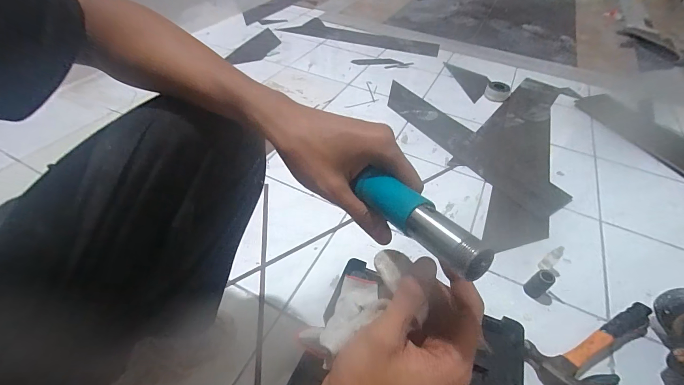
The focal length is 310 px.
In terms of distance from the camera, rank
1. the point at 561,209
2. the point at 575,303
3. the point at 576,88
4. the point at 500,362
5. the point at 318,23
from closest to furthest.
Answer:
the point at 500,362 → the point at 575,303 → the point at 561,209 → the point at 576,88 → the point at 318,23

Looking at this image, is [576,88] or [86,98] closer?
[86,98]

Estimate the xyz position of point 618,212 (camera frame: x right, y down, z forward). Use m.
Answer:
(0.769, 0.054, 0.859)

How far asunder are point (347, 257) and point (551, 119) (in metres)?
0.961

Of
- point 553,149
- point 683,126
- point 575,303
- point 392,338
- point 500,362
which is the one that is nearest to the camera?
point 392,338

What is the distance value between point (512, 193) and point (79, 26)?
3.100 feet

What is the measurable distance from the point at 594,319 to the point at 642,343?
0.278 feet

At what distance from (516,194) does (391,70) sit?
0.805m

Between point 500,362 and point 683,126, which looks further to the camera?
point 683,126

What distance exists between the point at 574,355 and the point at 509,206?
38.7 centimetres

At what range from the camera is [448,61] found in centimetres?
143.6

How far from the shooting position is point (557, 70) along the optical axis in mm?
1450

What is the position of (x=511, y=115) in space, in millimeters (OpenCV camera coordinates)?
(641, -291, 1169)

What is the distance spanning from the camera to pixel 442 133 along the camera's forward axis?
104.0 cm

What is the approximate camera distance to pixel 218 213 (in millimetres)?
368

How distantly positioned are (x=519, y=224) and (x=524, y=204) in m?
0.080

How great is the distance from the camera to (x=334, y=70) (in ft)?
4.643

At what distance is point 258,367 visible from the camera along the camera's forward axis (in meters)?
0.550

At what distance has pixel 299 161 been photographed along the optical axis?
0.254 meters

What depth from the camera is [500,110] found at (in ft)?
3.893

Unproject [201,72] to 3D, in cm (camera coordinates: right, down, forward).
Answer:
(-12.8, -10.9, 28.0)

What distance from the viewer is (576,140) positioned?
107.6 cm
